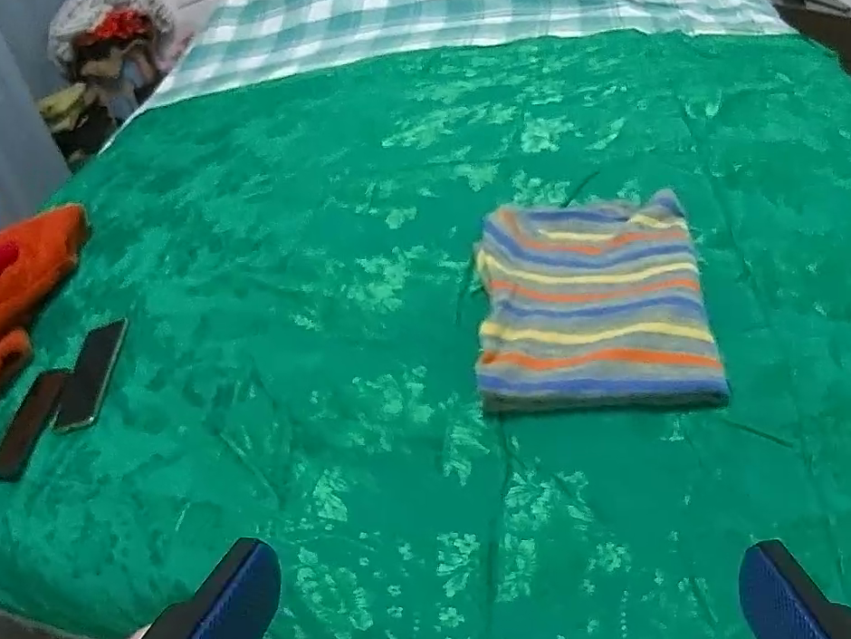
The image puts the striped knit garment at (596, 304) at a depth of 17.3 inches.
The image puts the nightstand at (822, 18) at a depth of 49.9 inches.
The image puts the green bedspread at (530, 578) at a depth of 12.9 inches.
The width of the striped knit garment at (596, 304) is 6.9 inches.
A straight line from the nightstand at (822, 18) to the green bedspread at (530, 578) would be 73.9 inches long.
